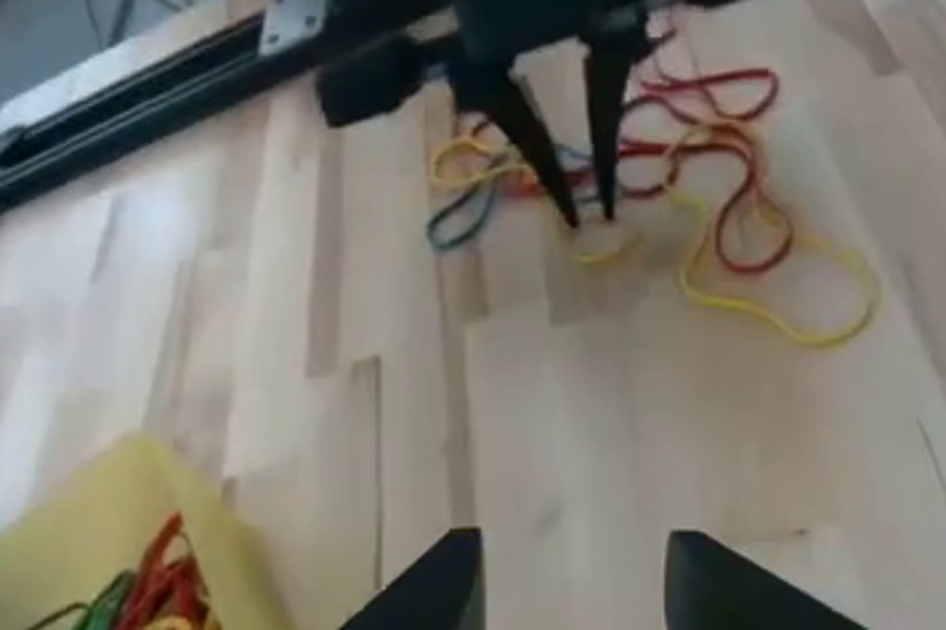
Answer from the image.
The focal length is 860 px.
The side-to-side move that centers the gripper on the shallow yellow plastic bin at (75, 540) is 7.7 in to the left.
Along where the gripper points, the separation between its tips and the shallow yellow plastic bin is 9.2 in.
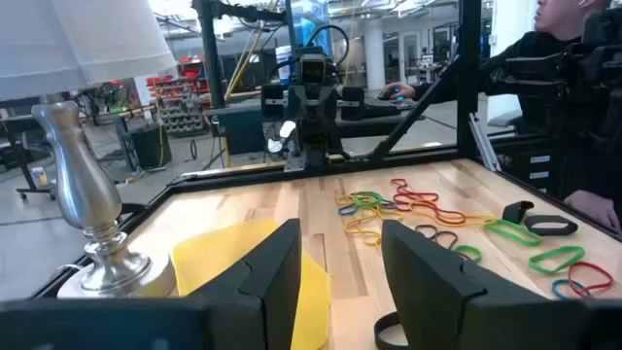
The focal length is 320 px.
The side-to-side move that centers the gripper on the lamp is 8.2 in to the left.
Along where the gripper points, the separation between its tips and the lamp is 7.2 in.
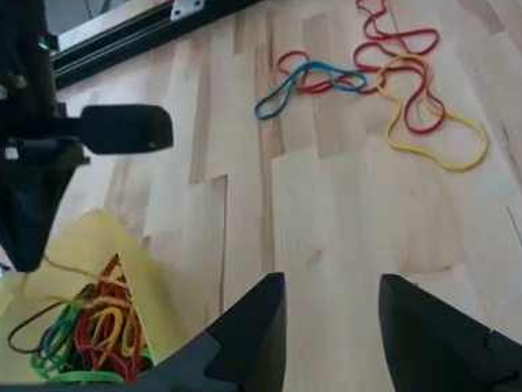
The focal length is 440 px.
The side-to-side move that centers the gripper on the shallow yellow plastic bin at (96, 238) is 6.7 in to the left.
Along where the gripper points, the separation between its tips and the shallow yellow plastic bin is 9.1 in.
